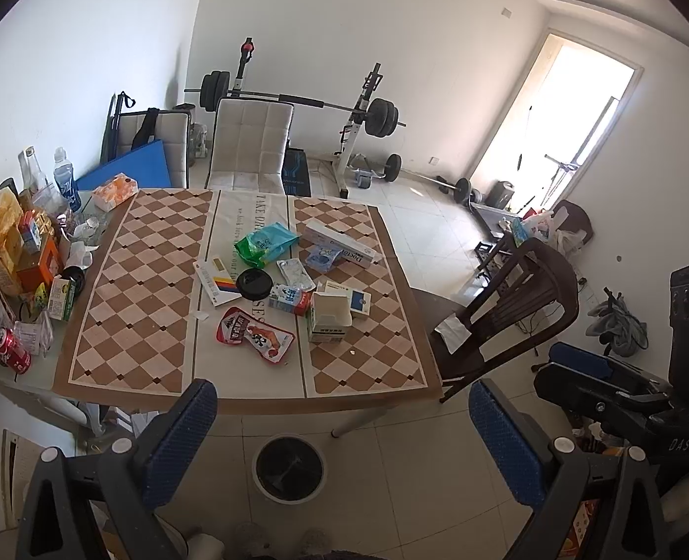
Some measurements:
The spot at pixel (383, 459) and the spot at pixel (196, 212): which is further from the camera? the spot at pixel (383, 459)
What's the range from the camera to the spot at pixel (206, 452)? 103.9 cm
the spot at pixel (221, 425) or the spot at pixel (87, 206) nearer to camera the spot at pixel (87, 206)
how far away is the spot at pixel (232, 200) from the camera in this shot 87.3 cm
The spot at pixel (246, 535) is how far from the spot at pixel (206, 452)? 39.4 cm
